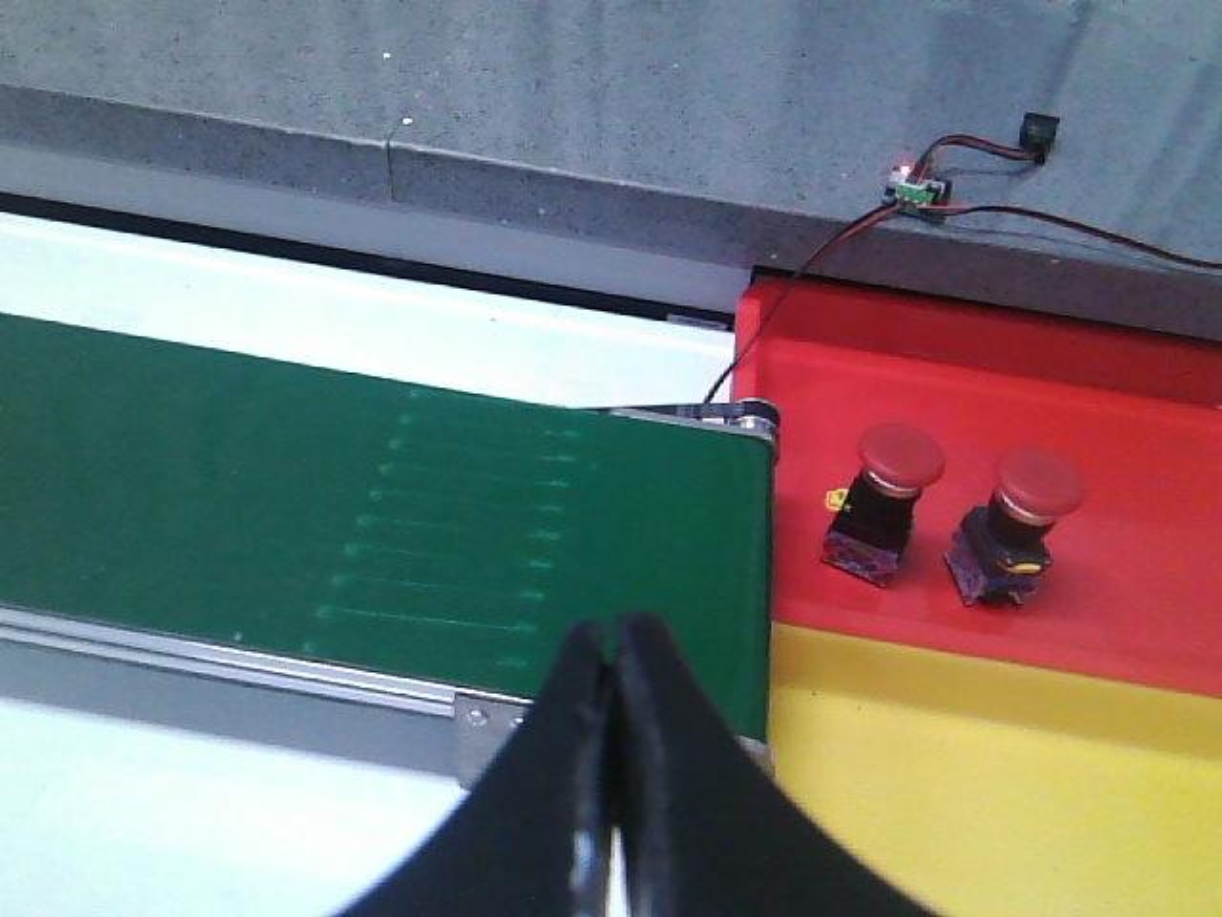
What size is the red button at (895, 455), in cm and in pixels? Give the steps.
Physical size ~ 3.6 cm
Opposite edges: (860, 455), (942, 455)
Apparent size = 942 - 860 = 82 px
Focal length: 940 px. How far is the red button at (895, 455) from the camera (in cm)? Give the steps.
Distance = focal length * physical size / apparent size = 940 * 3.6 / 82 = 41.3 cm
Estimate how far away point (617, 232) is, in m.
0.551
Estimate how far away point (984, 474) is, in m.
0.523
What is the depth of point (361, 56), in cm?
61.0
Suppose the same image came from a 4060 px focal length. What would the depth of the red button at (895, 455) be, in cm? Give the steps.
Distance = focal length * physical size / apparent size = 4060 * 3.6 / 82 = 178.2 cm
